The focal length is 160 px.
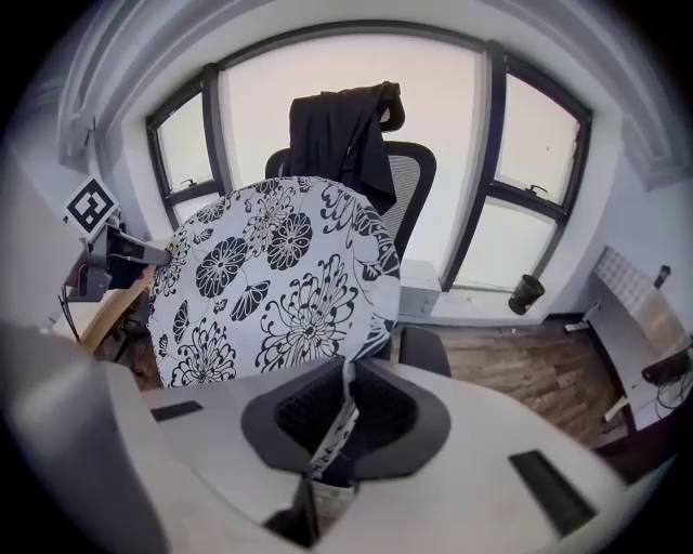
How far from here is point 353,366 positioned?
99 mm

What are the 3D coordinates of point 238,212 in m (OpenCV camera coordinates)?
(-0.165, -0.097, 0.209)

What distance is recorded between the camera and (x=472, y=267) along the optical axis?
1.067 m

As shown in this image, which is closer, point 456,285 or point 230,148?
point 230,148

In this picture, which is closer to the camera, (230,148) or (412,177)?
(412,177)

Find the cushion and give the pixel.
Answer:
[277, 278]

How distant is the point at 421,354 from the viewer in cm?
23.7

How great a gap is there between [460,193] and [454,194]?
4.3 cm

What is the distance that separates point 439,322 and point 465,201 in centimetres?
79.7

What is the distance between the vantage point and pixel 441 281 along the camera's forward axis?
114.0 centimetres

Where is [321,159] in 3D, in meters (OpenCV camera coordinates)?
(-0.079, -0.330, 0.398)

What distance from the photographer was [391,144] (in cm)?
34.9

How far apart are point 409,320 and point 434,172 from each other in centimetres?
89.4

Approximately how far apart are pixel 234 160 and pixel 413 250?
1.395 metres

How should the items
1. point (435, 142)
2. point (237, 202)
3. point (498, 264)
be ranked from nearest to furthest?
point (237, 202)
point (435, 142)
point (498, 264)

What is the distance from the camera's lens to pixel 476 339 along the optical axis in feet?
2.985

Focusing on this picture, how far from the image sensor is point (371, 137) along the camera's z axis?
33.4cm

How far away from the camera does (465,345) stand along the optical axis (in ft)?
2.904
